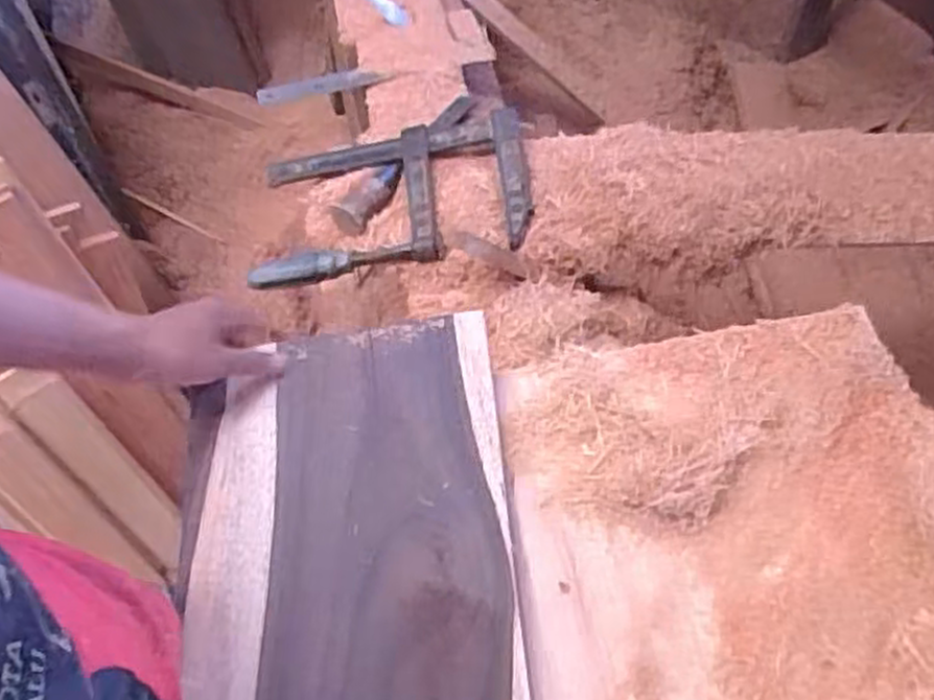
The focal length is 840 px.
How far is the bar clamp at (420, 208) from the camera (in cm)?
91.1
